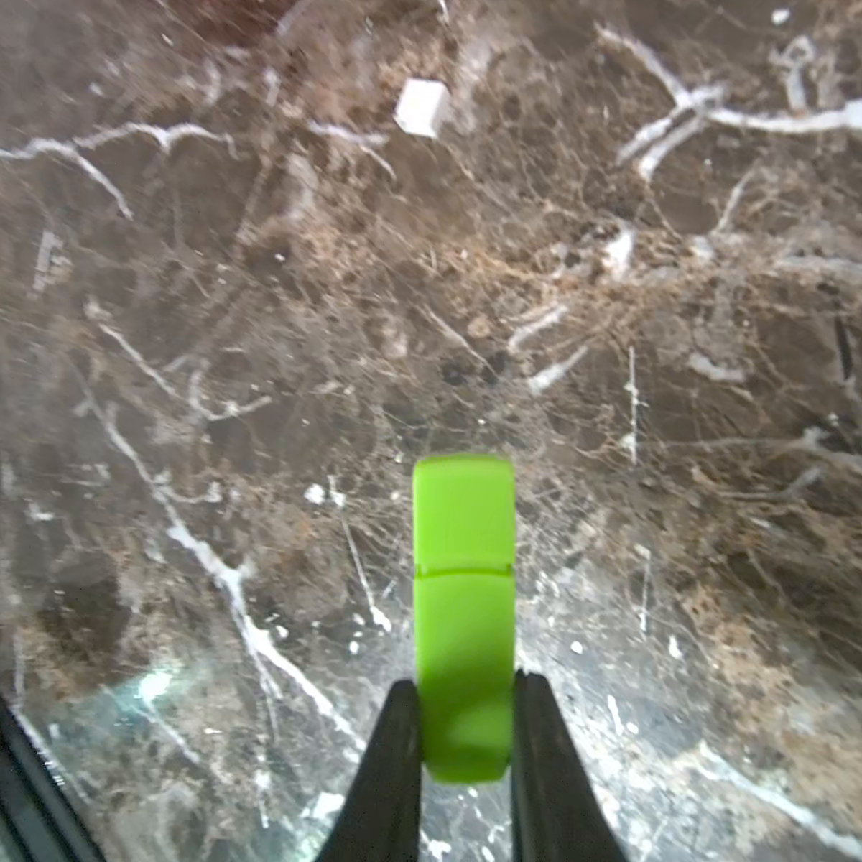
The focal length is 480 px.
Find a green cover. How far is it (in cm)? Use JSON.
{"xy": [464, 486], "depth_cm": 8.4}
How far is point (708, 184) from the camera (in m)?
0.150
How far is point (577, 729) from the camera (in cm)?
15.4
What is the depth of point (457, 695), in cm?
8.8
